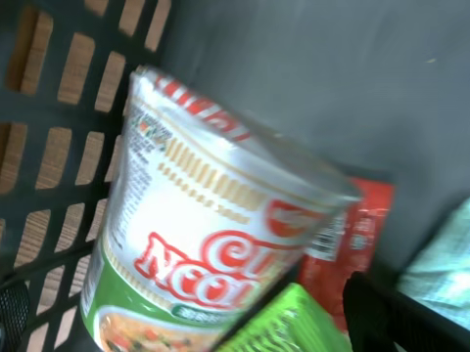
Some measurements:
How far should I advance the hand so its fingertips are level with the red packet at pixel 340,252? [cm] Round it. 6 cm from the fingertips.
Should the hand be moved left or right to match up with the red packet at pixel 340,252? Right, as far as I can tell.
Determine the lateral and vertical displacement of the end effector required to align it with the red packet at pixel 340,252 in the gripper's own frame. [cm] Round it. Move 8 cm to the right and 3 cm down.
